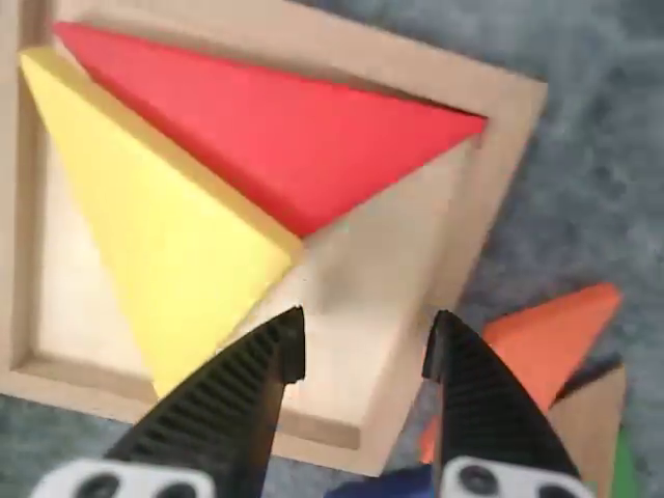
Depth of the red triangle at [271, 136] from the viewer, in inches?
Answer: 4.4 inches from the camera.
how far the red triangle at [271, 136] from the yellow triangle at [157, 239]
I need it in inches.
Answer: They're about 1.5 inches apart.
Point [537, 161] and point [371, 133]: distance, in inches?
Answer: I get 1.8 inches.
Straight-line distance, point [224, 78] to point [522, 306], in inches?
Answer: 4.0 inches or so.
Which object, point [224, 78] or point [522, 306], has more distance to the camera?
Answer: Looks like point [522, 306].
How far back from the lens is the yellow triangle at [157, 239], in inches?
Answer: Close to 4.6 inches.
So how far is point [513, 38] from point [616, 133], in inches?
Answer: The distance is about 1.4 inches.
